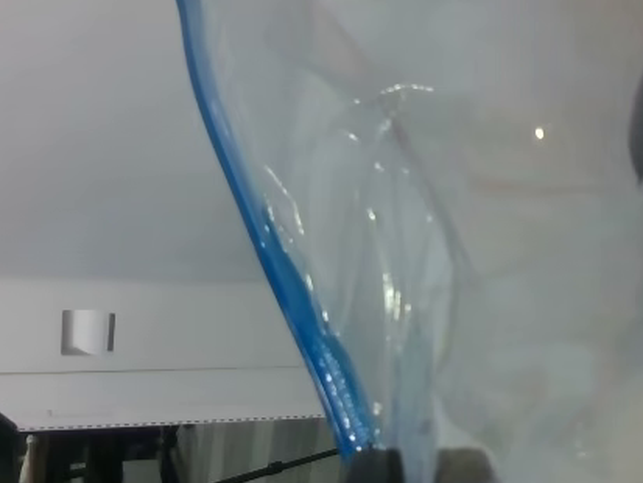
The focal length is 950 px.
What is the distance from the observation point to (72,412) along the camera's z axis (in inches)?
59.93

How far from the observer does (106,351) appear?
147.4 cm

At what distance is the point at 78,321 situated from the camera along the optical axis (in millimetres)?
1442

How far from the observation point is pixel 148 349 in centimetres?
148.2

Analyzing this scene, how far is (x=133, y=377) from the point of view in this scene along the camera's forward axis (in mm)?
1506

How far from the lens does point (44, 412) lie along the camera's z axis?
1514 millimetres
